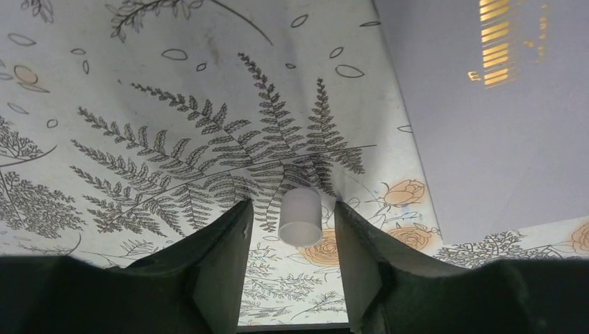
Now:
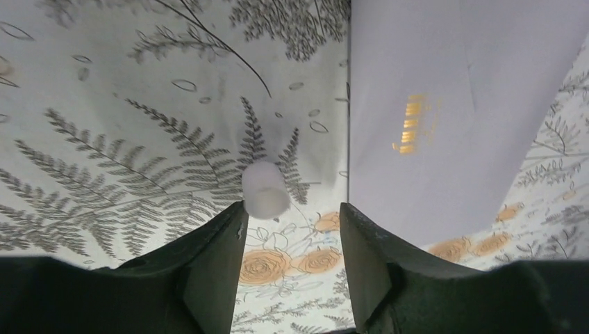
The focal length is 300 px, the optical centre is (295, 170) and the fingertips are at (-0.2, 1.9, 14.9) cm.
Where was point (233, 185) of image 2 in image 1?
[269, 160]
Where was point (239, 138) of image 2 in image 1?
[255, 104]
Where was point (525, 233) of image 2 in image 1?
out of view
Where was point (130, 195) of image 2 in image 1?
[174, 179]
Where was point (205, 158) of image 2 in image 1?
[228, 133]
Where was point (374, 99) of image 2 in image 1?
[418, 9]
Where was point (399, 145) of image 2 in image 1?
[482, 72]
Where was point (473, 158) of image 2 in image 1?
out of view
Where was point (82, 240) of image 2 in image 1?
[156, 223]
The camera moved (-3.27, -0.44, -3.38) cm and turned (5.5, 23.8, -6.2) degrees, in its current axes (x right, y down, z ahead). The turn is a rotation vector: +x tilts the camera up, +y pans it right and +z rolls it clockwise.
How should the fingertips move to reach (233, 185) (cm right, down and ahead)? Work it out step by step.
Same point in image 1: (269, 160)
Lens distortion: small
Corrected for the turn = (269, 160) rotated by (-5.5, -23.8, 6.2) degrees = (130, 179)
Shift in x = 130 − 233 = -103 px
Pixels from centre = 130 − 295 = -165 px
Depth = (focal length × move right − pixels from centre × move ahead) ÷ shift = (300 × (-3.27) − (-165) × (-3.38)) ÷ (-103) = (-981 − 557.7) ÷ (-103) = -1538.7 ÷ (-103) = 14.9 cm
Right of the camera = (x − centre x) × depth ÷ focal length = (233 − 295) × 14.9 ÷ 300 = -3.1 cm
Down from the camera = (y − centre y) × depth ÷ focal length = (185 − 170) × 14.9 ÷ 300 = 0.7 cm
From the fingertips = (right, down, depth) − fingertips = (-3.1, 0.7, 14.9) − (-0.2, 1.9, 14.9) = (-2.9, -1.2, 0.0) cm
Between the fingers? maybe
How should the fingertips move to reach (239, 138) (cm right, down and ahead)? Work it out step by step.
Same point in image 1: (255, 104)
Lens distortion: small
Corrected for the turn = (255, 104) rotated by (-5.5, -23.8, 6.2) degrees = (122, 114)
Shift in x = 122 − 239 = -117 px
Pixels from centre = 122 − 295 = -173 px
Depth = (focal length × move right − pixels from centre × move ahead) ÷ shift = (300 × (-3.27) − (-173) × (-3.38)) ÷ (-117) = (-981 − 584.74) ÷ (-117) = -1565.74 ÷ (-117) = 13.4 cm
Right of the camera = (x − centre x) × depth ÷ focal length = (239 − 295) × 13.4 ÷ 300 = -2.5 cm
Down from the camera = (y − centre y) × depth ÷ focal length = (138 − 170) × 13.4 ÷ 300 = -1.4 cm
From the fingertips = (right, down, depth) − fingertips = (-2.5, -1.4, 13.4) − (-0.2, 1.9, 14.9) = (-2.3, -3.3, -1.5) cm
Between the fingers? no
